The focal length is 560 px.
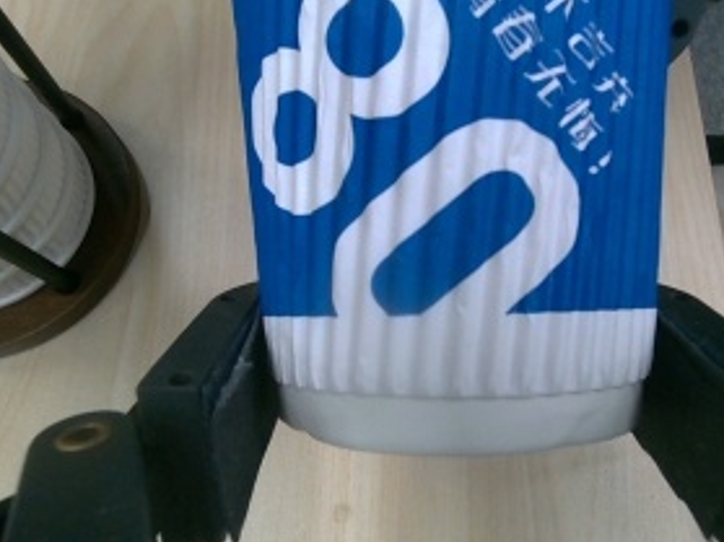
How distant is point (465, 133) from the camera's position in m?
0.064

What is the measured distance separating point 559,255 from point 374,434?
31 millimetres

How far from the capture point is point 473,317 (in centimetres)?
6.5

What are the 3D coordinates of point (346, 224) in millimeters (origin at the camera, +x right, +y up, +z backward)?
(-2, 6, -68)

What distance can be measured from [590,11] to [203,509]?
75 millimetres

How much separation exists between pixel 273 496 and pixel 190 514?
12.2cm

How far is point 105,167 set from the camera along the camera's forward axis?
21.1cm

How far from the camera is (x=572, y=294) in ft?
0.216

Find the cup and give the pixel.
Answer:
(455,167)

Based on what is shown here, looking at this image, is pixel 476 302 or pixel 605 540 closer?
pixel 476 302

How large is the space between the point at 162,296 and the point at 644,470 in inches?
7.14

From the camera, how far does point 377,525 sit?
0.595ft

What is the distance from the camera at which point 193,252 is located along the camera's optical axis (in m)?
0.212

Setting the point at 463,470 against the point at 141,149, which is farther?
the point at 141,149

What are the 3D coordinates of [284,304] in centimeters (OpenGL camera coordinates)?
(-1.0, -0.4, -7.3)

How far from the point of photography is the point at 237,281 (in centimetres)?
20.9

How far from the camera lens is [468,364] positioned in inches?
2.58

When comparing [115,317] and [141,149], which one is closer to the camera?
[115,317]
